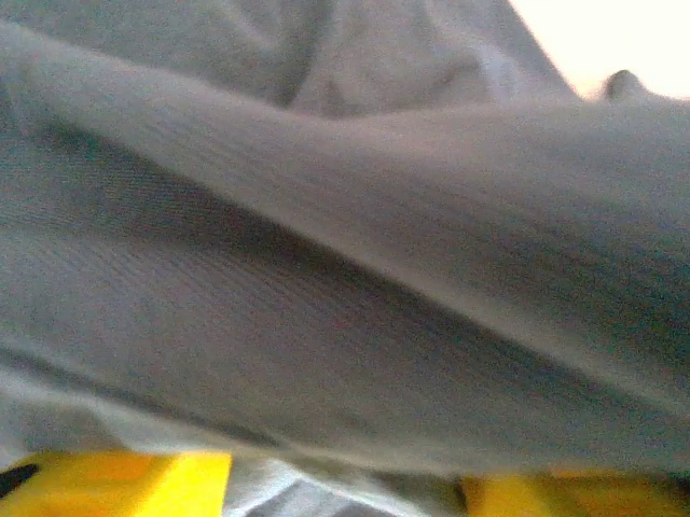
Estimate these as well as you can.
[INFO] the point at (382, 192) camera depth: 68 mm
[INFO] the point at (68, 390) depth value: 77 mm
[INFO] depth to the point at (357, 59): 183 mm
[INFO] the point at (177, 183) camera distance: 85 mm
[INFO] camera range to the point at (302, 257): 74 mm
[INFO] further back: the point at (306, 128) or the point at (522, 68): the point at (522, 68)
